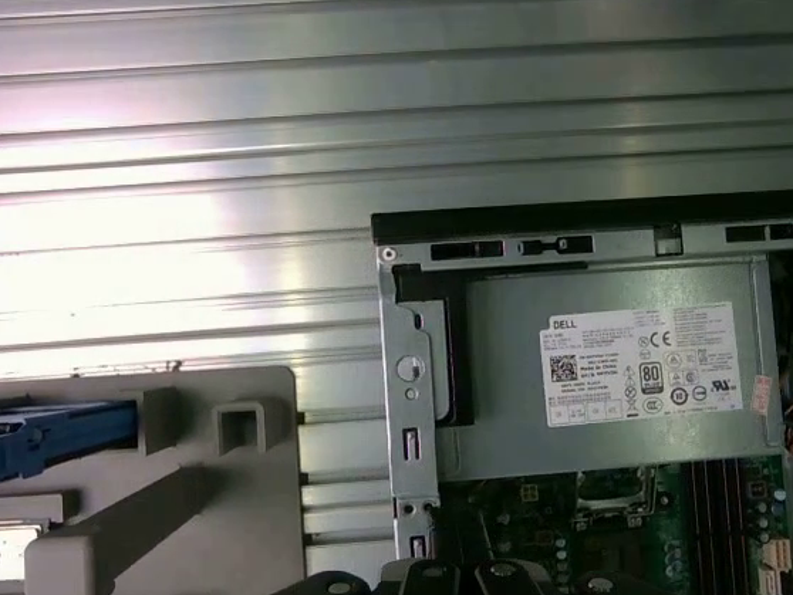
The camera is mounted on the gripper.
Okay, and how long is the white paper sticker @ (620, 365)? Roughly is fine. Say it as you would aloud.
Seventy-seven millimetres.
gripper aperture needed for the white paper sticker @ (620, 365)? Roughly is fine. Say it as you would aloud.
Forty-one millimetres.
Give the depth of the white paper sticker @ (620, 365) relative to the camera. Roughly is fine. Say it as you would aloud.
Two hundred eighteen millimetres.
